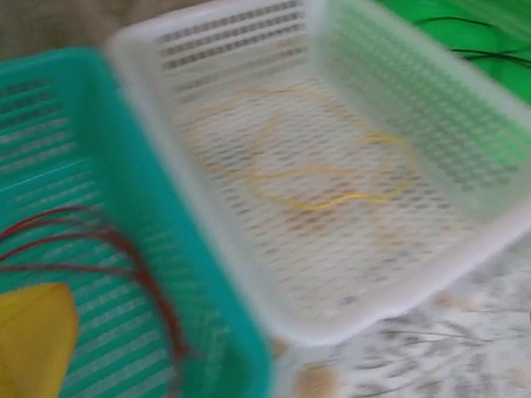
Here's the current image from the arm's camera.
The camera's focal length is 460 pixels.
Q: Estimate how far the teal basket at pixel <20, 139> sits to the left or right of the gripper tips. Use mm.
A: Left: 253 millimeters.
Q: how far away is the teal basket at pixel <20, 139> from the camera in this shot
Use mm.
A: ~414 millimeters.
Q: Estimate how far the white basket at pixel <322, 274> sits to the left or right of the gripper tips. Use mm.
A: Right: 20 millimeters.
Q: What distance along the pointing axis separates the jaws from the white basket at pixel <322, 274> in mm?
A: ~210 millimeters.
